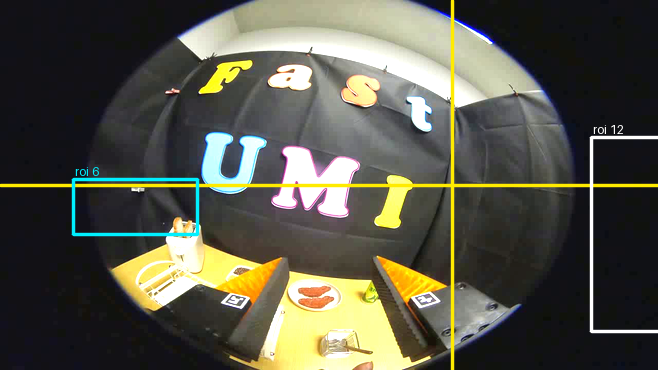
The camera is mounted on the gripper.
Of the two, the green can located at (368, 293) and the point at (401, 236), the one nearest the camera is the green can located at (368, 293).
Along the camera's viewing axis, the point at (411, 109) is 30.4 in out.
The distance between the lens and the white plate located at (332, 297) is 19.8 in.
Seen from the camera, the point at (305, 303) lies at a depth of 17.2 in.
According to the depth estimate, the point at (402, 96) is 29.7 in from the camera.
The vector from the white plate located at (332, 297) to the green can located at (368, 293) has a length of 5.3 in.
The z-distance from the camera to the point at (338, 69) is 26.2 in.
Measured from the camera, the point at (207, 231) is 25.8 in away.
